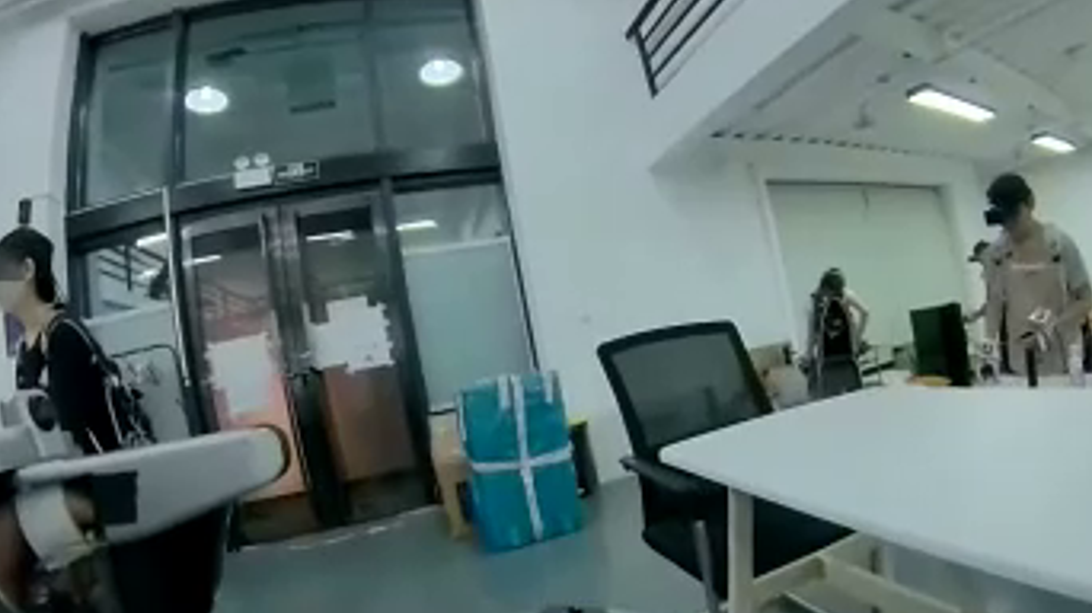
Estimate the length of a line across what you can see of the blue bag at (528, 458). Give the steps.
Real size ≈ 52.8 cm
Edges: (467, 468), (568, 452)
Size in the image = √((568 − 467)² + (468 − 452)²) = 102 px
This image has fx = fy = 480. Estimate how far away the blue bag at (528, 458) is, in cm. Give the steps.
Distance = focal length × real size ÷ size in the image = 480 × 52.8 ÷ 102 = 248.5 cm
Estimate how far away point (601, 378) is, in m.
3.59
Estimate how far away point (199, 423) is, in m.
2.96
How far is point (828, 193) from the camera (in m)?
4.42
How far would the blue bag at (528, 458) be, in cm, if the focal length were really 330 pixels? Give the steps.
Distance = focal length × real size ÷ size in the image = 330 × 52.8 ÷ 102 = 170.8 cm
